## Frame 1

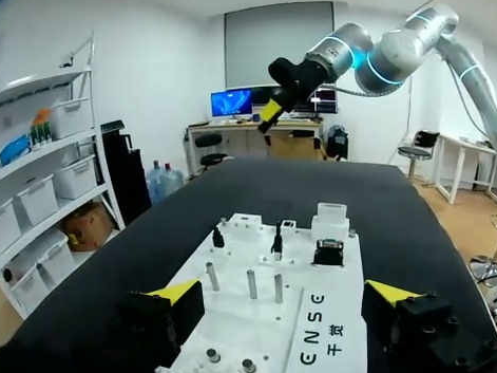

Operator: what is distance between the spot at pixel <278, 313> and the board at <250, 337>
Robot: approx. 0.04 m
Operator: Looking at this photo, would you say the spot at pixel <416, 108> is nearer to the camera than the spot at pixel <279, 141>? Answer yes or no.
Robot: no
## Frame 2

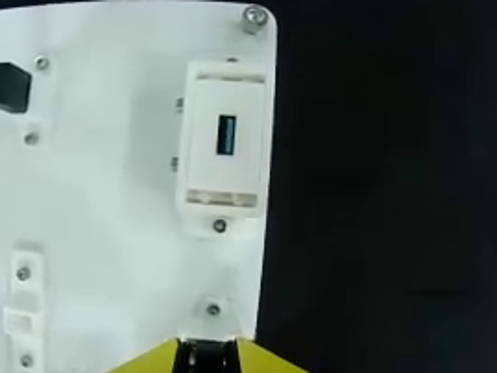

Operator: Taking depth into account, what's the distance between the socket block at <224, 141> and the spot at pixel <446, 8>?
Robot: approx. 0.13 m
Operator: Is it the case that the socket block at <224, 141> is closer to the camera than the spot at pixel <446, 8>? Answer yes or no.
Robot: yes
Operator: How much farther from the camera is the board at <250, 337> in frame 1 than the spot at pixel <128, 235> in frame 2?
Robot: 0.05 m
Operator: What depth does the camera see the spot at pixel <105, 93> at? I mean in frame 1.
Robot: approx. 1.66 m
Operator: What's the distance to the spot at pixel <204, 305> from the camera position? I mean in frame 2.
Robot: approx. 0.14 m
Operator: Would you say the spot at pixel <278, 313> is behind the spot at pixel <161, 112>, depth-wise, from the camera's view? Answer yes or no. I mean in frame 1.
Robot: no
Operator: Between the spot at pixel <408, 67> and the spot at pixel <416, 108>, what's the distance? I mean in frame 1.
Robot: approx. 2.86 m
